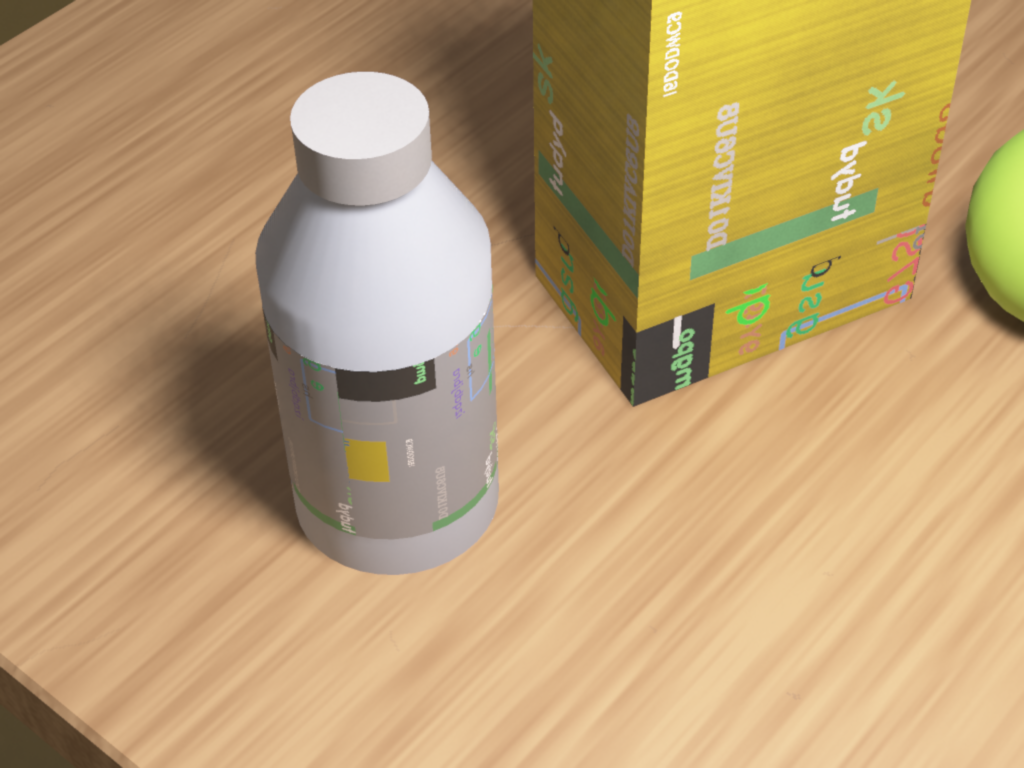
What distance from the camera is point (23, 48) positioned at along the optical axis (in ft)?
2.059

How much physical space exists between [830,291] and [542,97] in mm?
99

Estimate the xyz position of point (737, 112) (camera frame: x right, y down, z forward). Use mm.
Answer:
(55, -67, 447)

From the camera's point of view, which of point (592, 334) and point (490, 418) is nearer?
point (490, 418)

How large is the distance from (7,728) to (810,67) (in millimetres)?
1206

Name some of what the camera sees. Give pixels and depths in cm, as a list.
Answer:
- bottle (380, 333): 40.6 cm

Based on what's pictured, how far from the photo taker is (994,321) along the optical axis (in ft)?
1.738

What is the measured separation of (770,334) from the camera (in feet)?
1.690

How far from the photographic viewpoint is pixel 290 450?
17.99 inches

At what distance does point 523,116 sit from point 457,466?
0.184 meters

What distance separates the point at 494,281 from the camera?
54.5 centimetres

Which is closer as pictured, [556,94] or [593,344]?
[556,94]

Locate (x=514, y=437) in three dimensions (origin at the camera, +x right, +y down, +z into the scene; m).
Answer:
(0.001, 0.015, 0.502)

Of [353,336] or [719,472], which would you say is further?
[719,472]

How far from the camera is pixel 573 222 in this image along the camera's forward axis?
0.501 metres

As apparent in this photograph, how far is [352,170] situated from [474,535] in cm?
12.4

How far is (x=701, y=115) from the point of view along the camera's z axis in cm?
44.1

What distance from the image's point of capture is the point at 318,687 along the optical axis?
44.8 centimetres
